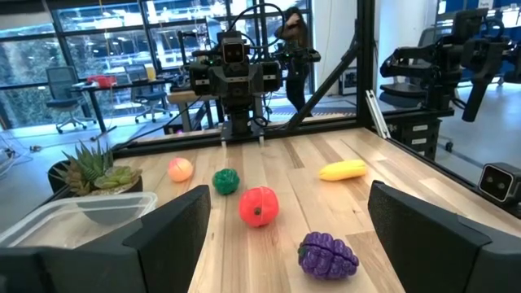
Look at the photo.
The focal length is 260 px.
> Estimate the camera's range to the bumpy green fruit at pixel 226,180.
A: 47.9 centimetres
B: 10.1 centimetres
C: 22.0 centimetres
A
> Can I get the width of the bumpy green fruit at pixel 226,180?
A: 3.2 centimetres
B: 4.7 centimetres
B
